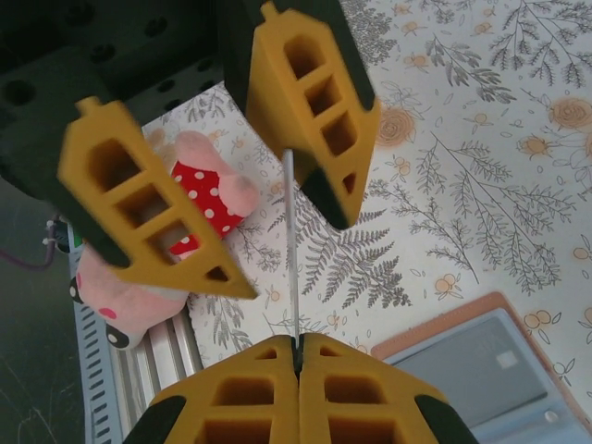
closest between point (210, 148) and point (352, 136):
Point (352, 136).
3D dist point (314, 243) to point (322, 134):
9.1 inches.
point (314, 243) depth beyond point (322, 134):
8.9 inches.
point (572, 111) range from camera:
11.3 inches.
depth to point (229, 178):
12.8 inches.
